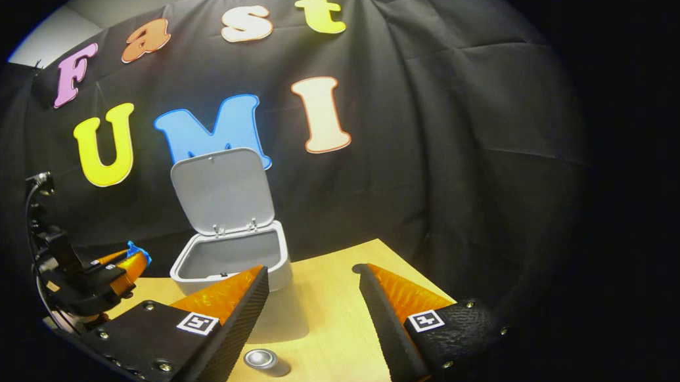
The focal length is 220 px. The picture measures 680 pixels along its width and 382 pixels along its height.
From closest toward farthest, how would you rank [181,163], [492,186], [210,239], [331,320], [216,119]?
[181,163] → [210,239] → [331,320] → [216,119] → [492,186]

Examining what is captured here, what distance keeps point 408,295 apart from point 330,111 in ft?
2.325

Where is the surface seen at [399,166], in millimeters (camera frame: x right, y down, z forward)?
(240, -108, 810)

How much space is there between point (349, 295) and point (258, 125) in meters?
0.657

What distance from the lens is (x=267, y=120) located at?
617 millimetres

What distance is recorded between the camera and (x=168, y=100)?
0.449 meters

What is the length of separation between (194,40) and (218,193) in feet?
2.160

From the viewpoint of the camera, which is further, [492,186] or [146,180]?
[492,186]

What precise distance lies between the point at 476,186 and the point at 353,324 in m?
0.658

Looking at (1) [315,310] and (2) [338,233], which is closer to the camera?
(1) [315,310]

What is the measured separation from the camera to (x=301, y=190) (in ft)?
2.381

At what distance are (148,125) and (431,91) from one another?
3.416 feet

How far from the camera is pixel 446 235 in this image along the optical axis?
2.607 ft

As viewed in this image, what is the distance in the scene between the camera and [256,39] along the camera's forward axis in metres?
0.506

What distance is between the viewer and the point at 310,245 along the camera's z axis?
2.610ft

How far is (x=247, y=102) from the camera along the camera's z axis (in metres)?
0.571

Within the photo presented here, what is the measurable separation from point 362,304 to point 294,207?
0.435m

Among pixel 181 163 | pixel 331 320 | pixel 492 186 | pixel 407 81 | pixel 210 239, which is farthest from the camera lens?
pixel 407 81

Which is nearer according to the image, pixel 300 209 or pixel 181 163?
pixel 181 163

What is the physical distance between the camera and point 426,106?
0.714 meters

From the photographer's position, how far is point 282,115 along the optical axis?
633 millimetres

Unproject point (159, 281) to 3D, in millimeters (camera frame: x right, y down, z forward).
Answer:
(-646, 404, 482)

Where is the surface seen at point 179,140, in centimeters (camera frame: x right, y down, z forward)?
(-50.8, -17.8, 50.8)
